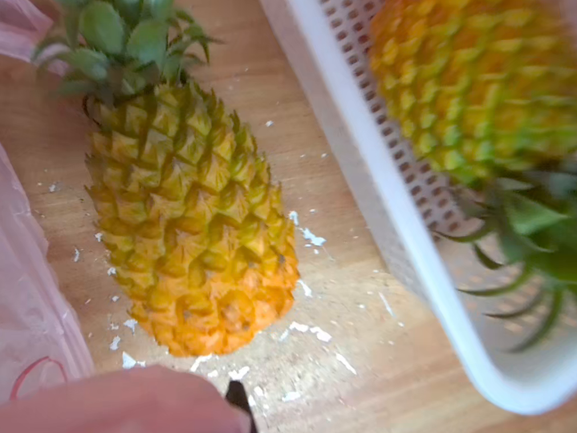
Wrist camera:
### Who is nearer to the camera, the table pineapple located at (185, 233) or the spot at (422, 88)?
the table pineapple located at (185, 233)

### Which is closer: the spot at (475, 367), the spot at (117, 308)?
the spot at (475, 367)

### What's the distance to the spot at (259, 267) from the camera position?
about 7.0 inches

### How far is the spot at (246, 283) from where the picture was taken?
about 6.9 inches

